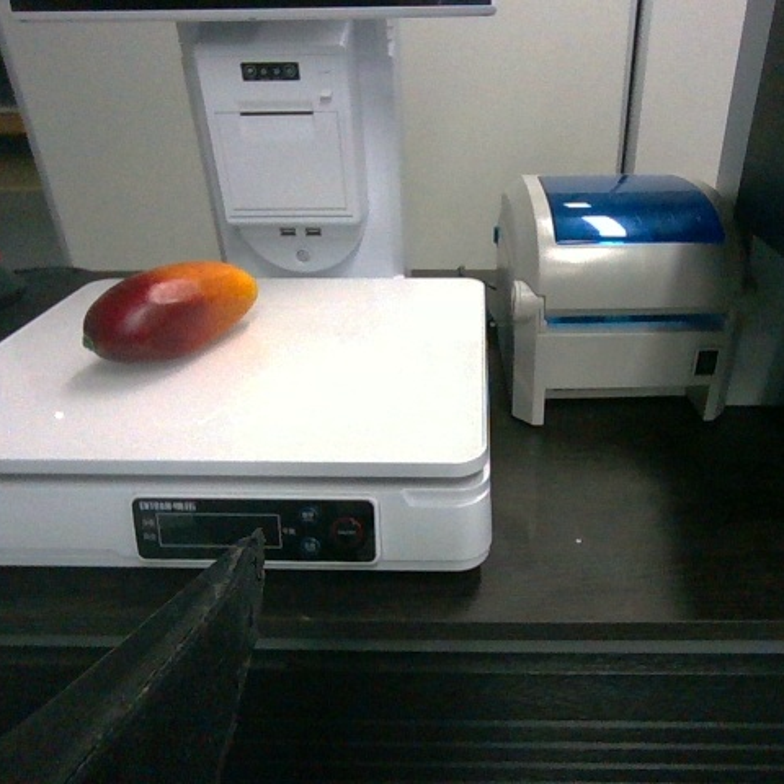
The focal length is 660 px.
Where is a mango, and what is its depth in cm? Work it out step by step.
Pixel: (169, 309)
Opposite edges: (84, 330), (257, 294)
Size in the image = √((257 − 84)² + (330 − 294)²) = 177 px
Actual size ≈ 11.6 cm
Depth = focal length × actual size ÷ size in the image = 660 × 11.6 ÷ 177 = 43.3 cm
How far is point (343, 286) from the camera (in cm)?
57.5
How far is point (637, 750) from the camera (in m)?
0.410
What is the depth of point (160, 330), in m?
0.412
